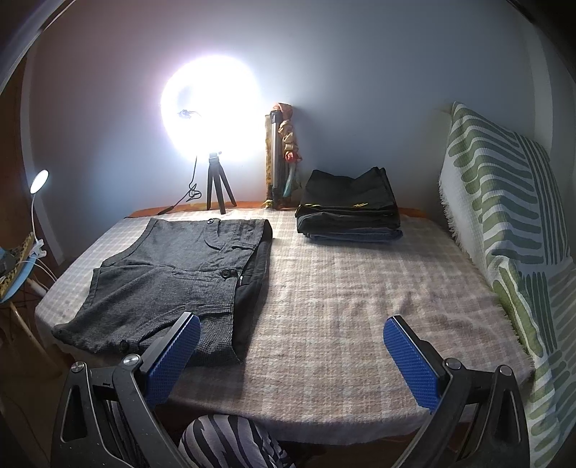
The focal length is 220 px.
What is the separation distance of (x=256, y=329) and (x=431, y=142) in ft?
2.392

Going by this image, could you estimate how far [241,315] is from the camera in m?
0.325

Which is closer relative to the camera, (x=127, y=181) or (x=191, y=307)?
(x=191, y=307)

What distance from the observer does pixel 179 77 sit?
0.412 meters

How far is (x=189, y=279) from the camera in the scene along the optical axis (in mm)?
366

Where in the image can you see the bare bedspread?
[360,306]

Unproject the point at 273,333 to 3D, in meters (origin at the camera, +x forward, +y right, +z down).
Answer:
(0.308, -0.024, 0.123)

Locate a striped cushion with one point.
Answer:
[504,223]

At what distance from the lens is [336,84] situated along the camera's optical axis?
0.498m

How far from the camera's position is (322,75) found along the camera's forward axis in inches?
19.12

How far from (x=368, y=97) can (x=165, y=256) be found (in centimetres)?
69.0

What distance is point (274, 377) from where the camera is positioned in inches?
9.78

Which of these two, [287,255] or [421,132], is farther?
[421,132]

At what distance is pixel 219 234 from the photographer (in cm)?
52.2

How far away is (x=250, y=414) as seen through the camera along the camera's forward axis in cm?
20.6

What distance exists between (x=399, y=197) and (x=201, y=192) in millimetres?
674

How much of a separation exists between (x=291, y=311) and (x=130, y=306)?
0.936 ft

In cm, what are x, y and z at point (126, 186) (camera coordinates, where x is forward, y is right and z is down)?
(72.5, -69.8, -27.1)

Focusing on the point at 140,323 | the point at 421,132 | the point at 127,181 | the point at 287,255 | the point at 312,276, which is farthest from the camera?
the point at 127,181
